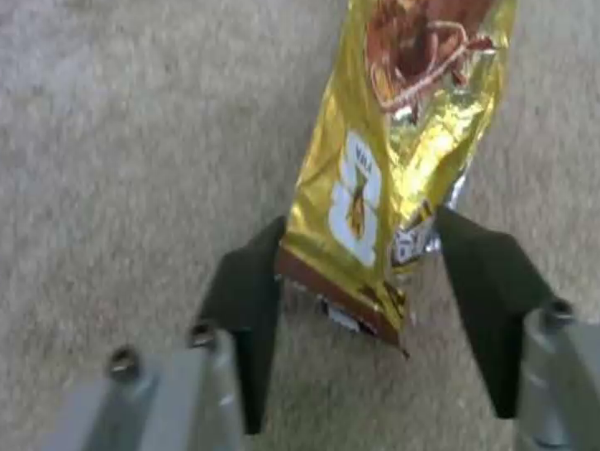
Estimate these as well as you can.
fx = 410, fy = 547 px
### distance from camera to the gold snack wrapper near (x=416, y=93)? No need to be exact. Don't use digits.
One hundred forty-six millimetres.

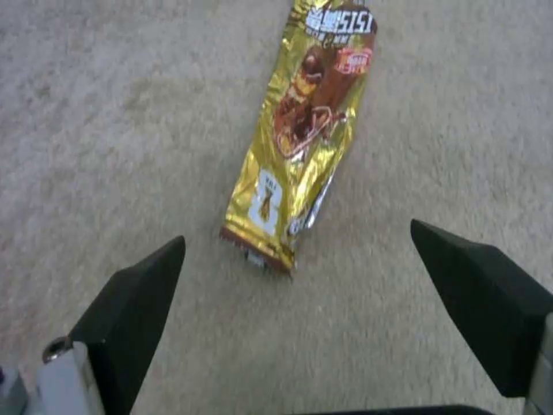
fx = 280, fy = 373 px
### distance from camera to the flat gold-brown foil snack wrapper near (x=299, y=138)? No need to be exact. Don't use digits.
One hundred ninety-seven millimetres.

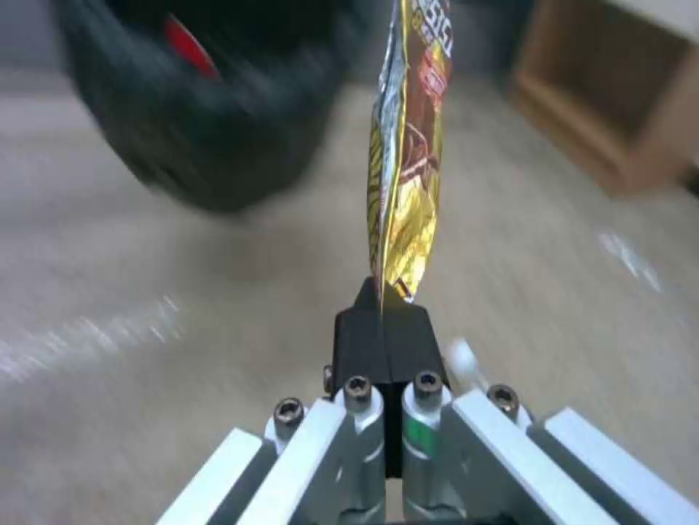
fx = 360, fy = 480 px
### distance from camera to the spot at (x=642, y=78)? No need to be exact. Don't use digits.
One thousand seventeen millimetres.

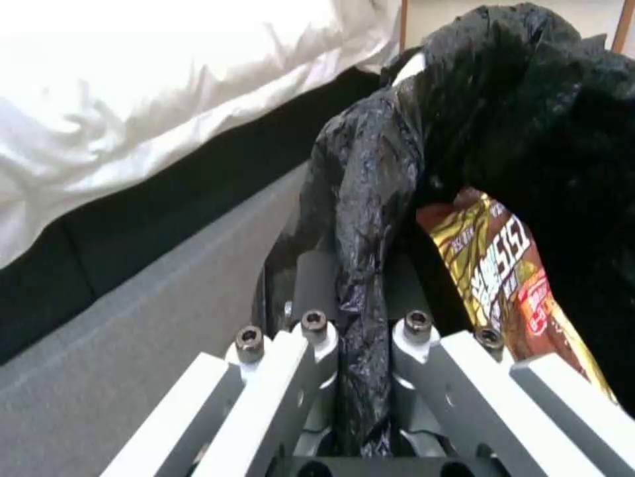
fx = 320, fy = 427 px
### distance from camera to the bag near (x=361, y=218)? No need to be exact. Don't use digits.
One hundred three millimetres.

